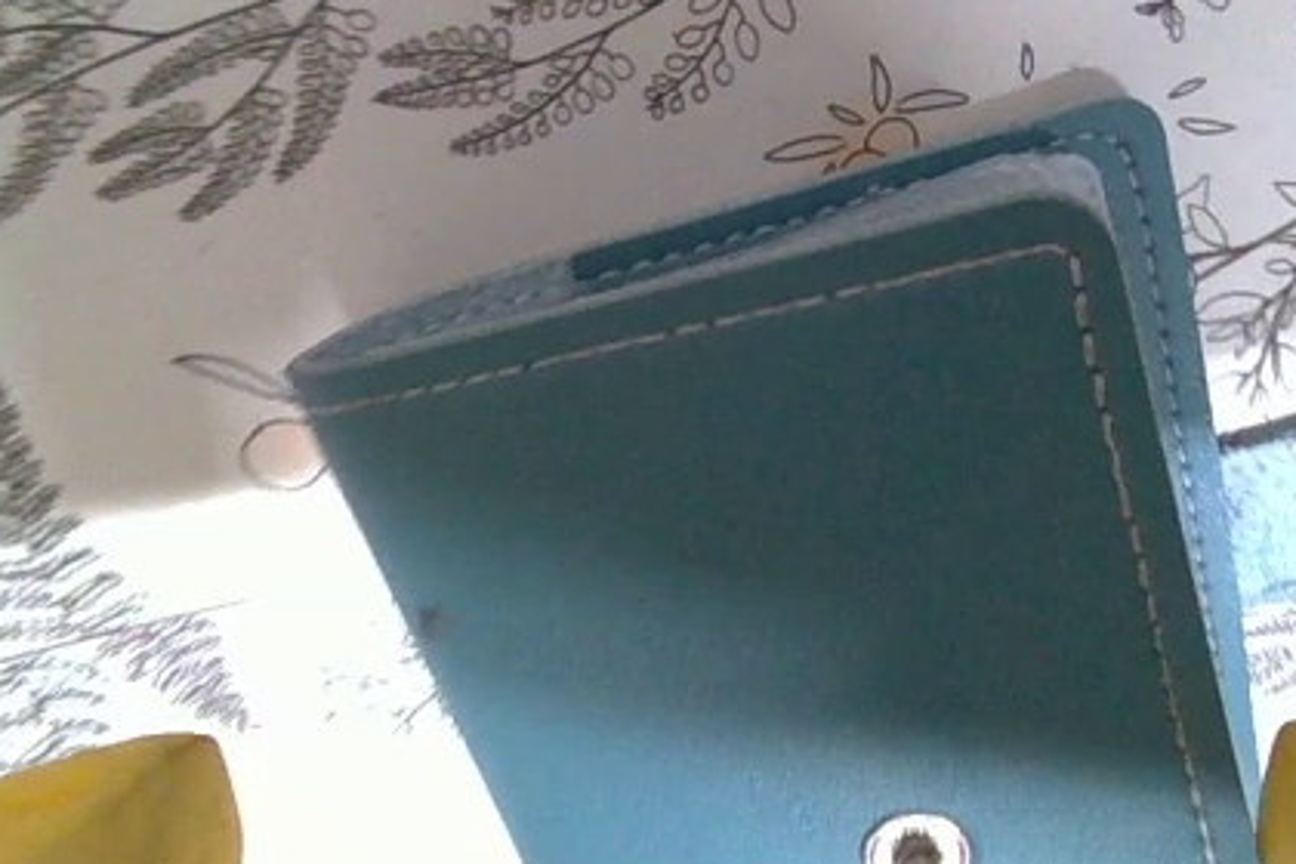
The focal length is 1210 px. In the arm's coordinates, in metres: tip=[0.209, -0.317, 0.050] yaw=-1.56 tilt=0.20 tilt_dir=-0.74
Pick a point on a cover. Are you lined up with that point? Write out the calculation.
Cover: pixel (776, 526)
Where the gripper would land: (739, 752)
Gap right in the picture ≈ 0.003 m
Gap up in the picture ≈ 0.021 m
Picture right, in the arm's axes = (cos(yaw), sin(yaw)) = (cos(-1.56), sin(-1.56)) = (0.011, -1.000)
Picture up, in the arm's axes = (-sin(yaw), cos(yaw)) = (1.000, 0.011)
Move = gap right × picture right + gap up × picture up = 0.003 × (0.011, -1.000) + 0.021 × (1.000, 0.011) = (0.021, -0.003) m
Target = tip + move = (0.209, -0.317) + (0.021, -0.003) = (0.230, -0.320) m
Distance to move = √(0.021² + (-0.003)²) = 0.021 m
Lined up (within 0.02 m)? 0.021 ≥ 0.02, so no
